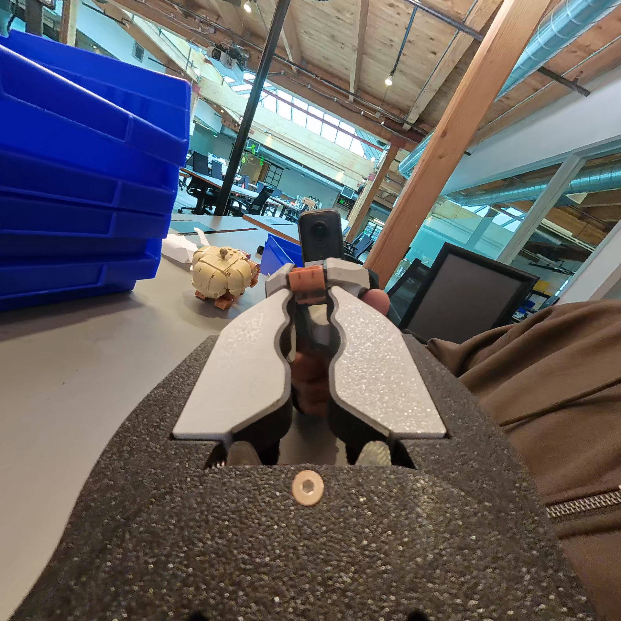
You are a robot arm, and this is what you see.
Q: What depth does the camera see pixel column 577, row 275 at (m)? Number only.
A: 1.78
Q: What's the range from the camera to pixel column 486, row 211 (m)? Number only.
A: 4.36
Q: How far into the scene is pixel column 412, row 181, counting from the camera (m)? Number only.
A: 1.52
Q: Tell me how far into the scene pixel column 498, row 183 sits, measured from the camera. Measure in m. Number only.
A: 4.29
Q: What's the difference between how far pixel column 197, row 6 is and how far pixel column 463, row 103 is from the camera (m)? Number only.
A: 3.26
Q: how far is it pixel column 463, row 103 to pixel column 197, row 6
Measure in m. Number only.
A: 6.09
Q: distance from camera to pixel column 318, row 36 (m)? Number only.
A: 4.09
